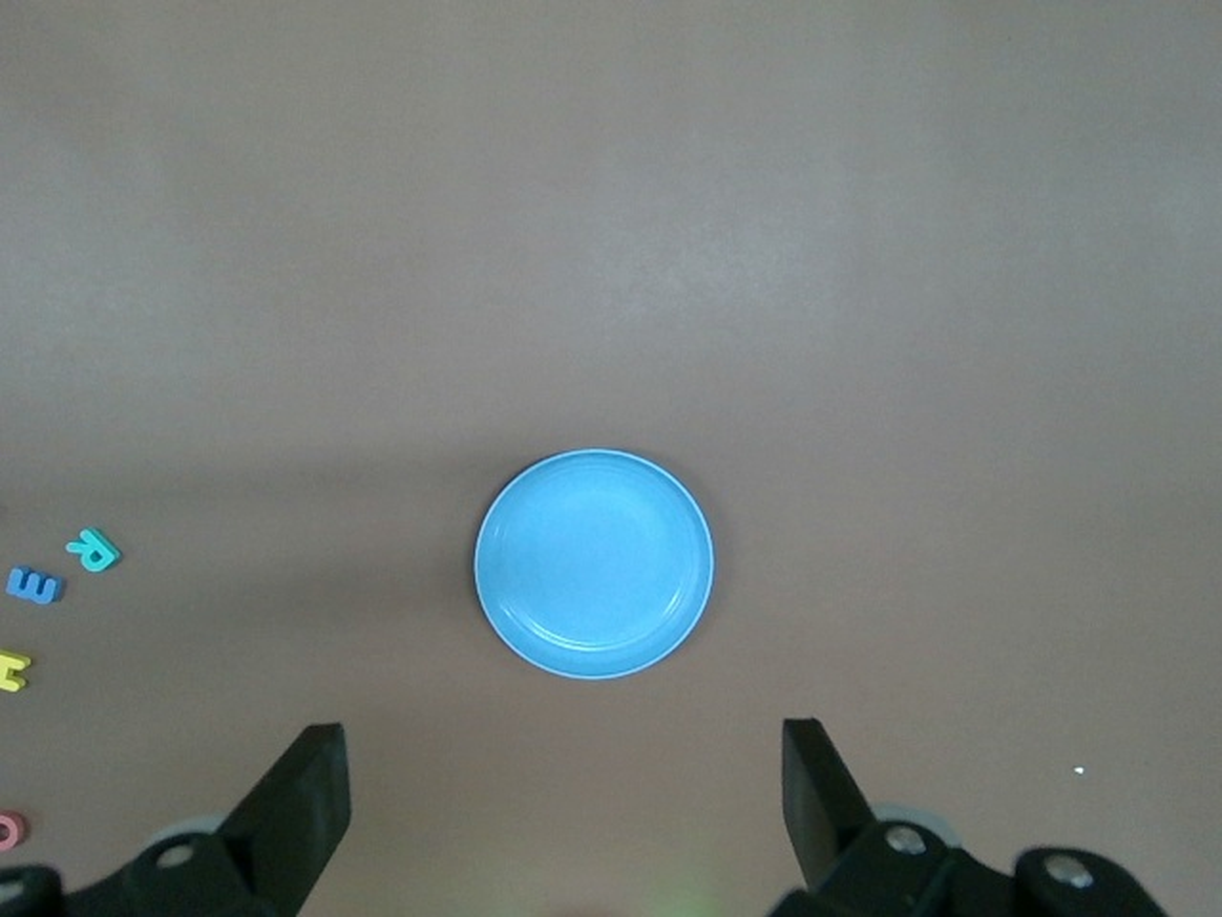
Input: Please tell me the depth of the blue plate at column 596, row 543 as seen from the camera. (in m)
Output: 0.626 m
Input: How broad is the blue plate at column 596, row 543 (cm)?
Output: 19.5 cm
